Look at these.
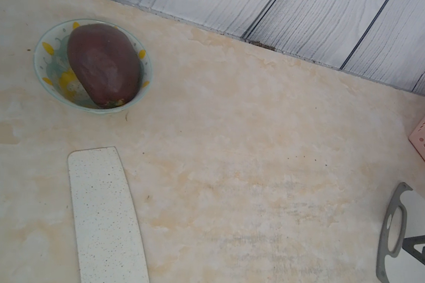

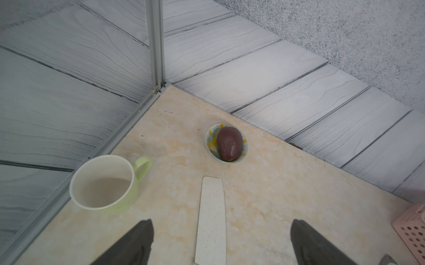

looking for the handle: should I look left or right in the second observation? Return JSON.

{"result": "left"}

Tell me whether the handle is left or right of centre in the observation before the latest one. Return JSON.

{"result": "right"}

